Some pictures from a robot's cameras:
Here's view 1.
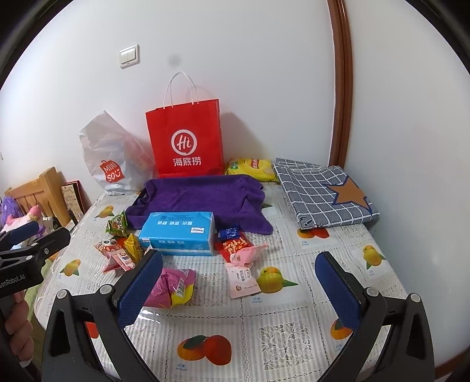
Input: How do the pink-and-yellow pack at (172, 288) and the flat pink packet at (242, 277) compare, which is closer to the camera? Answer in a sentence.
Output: The pink-and-yellow pack is in front.
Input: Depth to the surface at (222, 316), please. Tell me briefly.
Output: 25.2 cm.
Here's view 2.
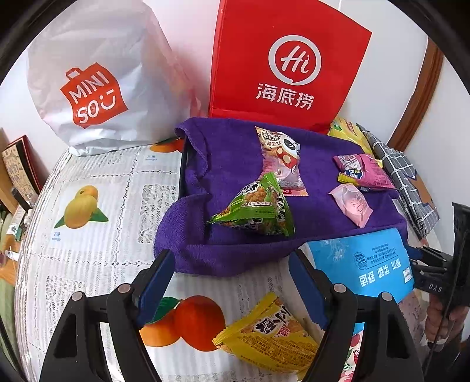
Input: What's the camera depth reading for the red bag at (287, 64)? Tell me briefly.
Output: About 19.3 cm from the camera.
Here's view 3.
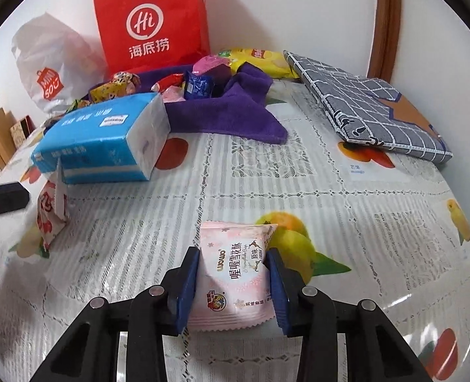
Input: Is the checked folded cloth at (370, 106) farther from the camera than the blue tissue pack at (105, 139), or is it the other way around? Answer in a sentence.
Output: I'd go with the checked folded cloth.
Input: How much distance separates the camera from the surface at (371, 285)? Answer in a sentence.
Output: The depth is 10.4 cm.
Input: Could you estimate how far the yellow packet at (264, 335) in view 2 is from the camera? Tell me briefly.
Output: 10.4 cm from the camera.
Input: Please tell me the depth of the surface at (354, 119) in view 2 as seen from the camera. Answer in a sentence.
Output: Its depth is about 39.7 cm.
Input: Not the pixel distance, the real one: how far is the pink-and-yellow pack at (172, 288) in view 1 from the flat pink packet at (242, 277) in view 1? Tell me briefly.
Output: Roughly 12.2 cm.
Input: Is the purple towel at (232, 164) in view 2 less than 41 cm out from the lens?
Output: Yes.
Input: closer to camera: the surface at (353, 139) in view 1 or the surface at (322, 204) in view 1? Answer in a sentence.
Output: It's the surface at (322, 204) in view 1.
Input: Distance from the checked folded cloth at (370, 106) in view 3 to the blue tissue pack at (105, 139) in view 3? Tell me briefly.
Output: ~36.7 cm
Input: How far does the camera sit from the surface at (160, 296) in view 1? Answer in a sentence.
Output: It's 23.1 cm away.
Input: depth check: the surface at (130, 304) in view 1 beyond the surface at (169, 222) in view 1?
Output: No.
